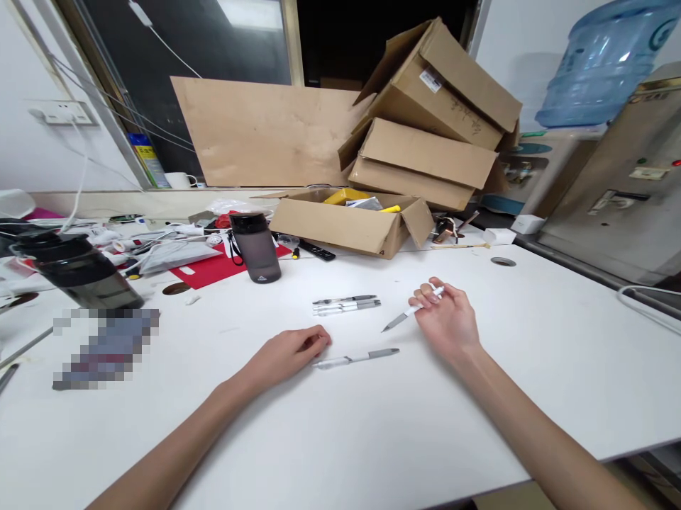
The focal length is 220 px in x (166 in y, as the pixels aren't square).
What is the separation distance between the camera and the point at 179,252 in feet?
2.119

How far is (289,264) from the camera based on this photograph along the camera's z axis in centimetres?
65.4

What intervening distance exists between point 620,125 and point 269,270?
0.952 meters

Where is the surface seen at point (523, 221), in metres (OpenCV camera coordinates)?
(0.685, -0.165, 0.777)

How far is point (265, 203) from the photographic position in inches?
43.09

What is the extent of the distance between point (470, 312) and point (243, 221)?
45.1cm

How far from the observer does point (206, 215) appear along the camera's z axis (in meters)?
0.933

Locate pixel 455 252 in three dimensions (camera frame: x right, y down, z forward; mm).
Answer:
(383, -9, 707)

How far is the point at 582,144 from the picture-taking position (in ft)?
2.173

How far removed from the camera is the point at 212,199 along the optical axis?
1053 mm

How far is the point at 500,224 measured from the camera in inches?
35.32

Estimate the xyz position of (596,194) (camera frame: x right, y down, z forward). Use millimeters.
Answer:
(699, -220, 550)

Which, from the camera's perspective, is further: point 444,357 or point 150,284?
point 150,284

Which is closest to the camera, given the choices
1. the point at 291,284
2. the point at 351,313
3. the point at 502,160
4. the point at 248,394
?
the point at 248,394

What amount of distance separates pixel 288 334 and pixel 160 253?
0.524 m

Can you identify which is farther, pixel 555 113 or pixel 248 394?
pixel 555 113

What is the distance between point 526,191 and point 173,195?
156.1cm

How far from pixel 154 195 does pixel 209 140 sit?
418 millimetres

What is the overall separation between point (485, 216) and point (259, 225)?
1.039 metres

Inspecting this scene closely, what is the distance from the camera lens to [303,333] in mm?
353

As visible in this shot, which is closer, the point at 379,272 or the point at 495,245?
the point at 379,272

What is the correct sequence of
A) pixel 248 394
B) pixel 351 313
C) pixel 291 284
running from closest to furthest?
pixel 248 394
pixel 351 313
pixel 291 284

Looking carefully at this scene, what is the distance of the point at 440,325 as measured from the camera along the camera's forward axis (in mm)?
320
